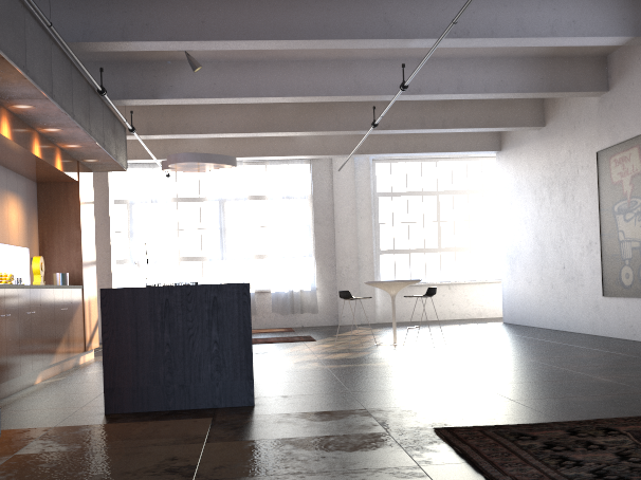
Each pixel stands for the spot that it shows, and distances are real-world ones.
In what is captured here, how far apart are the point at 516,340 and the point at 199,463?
904 cm

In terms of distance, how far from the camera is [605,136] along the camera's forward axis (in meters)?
13.2

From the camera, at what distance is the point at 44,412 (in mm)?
7459

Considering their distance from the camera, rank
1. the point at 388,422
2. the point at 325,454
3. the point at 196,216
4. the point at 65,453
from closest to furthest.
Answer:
the point at 325,454 → the point at 65,453 → the point at 388,422 → the point at 196,216

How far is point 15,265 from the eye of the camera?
12050mm

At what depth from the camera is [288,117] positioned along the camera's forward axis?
15611 millimetres

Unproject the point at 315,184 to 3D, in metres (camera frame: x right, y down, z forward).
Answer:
(-0.10, -1.25, 21.23)

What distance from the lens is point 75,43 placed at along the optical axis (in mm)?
9705

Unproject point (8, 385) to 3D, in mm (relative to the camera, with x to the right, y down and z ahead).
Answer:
(-2919, 1368, 8903)

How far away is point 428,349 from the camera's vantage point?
12416mm

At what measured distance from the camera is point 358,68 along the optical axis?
42.0 ft

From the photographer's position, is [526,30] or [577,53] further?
[577,53]

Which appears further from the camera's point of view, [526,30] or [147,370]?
[526,30]

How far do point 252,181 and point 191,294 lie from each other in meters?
14.1

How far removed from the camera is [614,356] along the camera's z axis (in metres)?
10.1

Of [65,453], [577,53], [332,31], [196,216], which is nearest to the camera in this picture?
[65,453]

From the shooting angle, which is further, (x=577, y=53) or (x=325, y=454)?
(x=577, y=53)

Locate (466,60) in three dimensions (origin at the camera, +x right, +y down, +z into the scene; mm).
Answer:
(2019, -2469, 12917)

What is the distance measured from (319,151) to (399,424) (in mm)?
12878

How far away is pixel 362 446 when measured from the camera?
5.22 m

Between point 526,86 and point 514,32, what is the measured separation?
3087 millimetres

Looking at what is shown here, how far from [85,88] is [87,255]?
10.4 ft

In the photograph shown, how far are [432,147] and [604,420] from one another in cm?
1336
